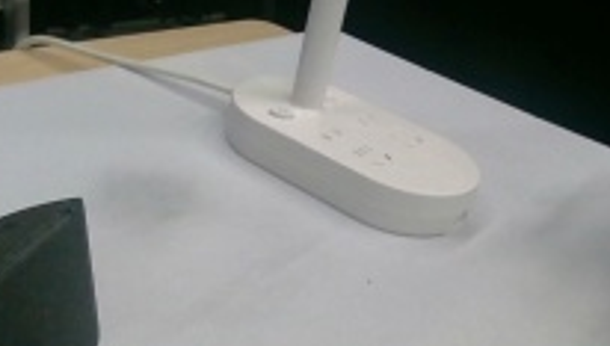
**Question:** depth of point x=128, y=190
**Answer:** I'd say 361mm.

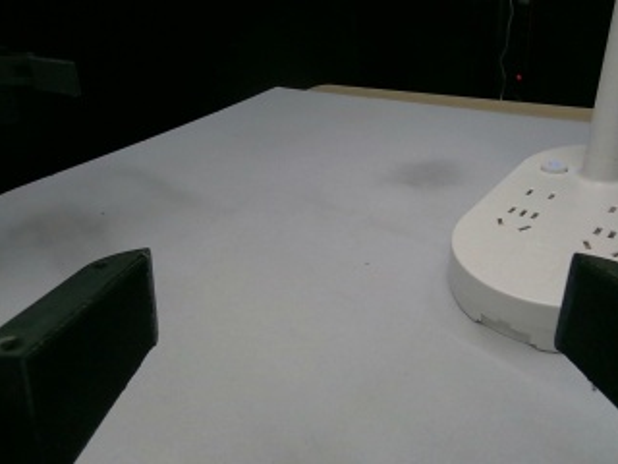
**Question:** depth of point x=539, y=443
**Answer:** I'd say 161mm.

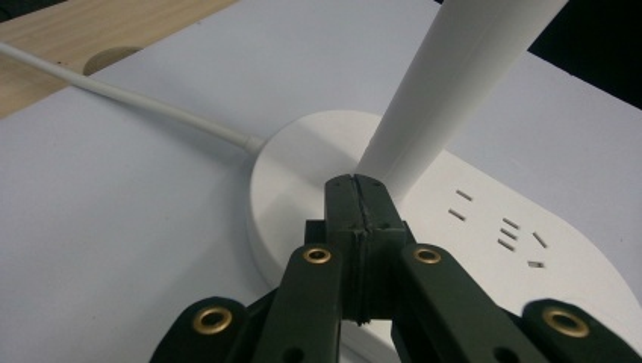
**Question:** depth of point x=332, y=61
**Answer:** I'd say 232mm.

